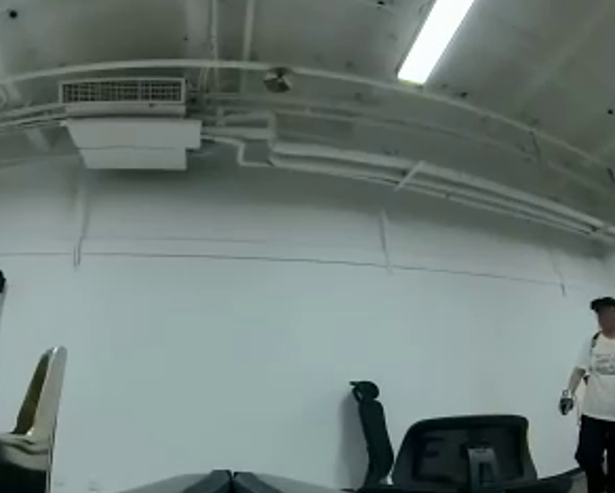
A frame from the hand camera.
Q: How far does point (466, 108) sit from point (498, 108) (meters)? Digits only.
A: 5.681
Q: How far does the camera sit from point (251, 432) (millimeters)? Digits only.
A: 8480
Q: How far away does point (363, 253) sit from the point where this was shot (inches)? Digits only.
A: 487.0
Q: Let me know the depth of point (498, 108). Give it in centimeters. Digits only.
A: 1425.2
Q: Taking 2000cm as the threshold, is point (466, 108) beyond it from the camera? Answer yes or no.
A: No
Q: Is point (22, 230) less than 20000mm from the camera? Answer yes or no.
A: Yes
